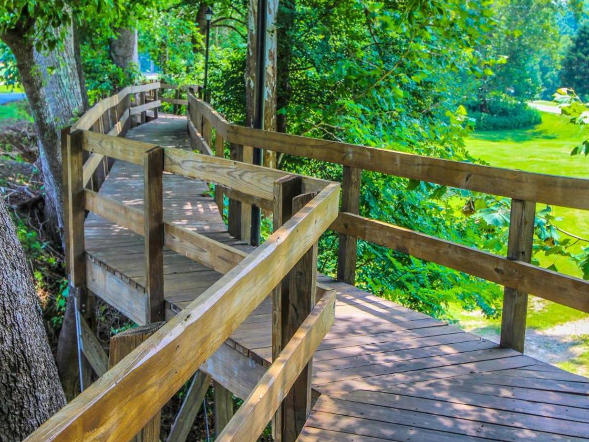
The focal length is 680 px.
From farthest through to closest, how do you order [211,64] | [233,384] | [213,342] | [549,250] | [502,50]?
[502,50] > [211,64] > [549,250] > [233,384] > [213,342]

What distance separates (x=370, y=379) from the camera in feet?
12.3

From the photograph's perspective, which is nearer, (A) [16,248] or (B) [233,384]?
(A) [16,248]

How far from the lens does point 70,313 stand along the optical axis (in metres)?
7.62

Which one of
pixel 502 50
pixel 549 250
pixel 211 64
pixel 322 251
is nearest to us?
pixel 549 250

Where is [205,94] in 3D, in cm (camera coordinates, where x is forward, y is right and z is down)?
(1668, -219, -311)

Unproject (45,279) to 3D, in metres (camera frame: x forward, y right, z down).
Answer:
(10.59, -3.86, 0.91)

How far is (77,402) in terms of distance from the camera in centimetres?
116

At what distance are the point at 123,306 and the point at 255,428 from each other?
322cm

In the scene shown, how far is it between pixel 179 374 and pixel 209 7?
15414 millimetres

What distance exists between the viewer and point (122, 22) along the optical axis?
12.5 m

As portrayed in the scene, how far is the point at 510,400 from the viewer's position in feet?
11.7

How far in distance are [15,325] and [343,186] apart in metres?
2.49

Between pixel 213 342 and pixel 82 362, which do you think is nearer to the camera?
pixel 213 342

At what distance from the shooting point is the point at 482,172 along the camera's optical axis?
405 cm

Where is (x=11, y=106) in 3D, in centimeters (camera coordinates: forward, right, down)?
(2829, -1184, -478)

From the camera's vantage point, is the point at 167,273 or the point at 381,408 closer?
the point at 381,408

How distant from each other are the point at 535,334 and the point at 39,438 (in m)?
17.4

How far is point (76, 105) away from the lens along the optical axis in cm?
1098

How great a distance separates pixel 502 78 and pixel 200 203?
49186mm

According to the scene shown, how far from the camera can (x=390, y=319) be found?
4689 millimetres

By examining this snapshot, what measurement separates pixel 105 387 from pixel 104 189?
8.59 meters

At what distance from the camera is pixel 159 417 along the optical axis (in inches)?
69.0
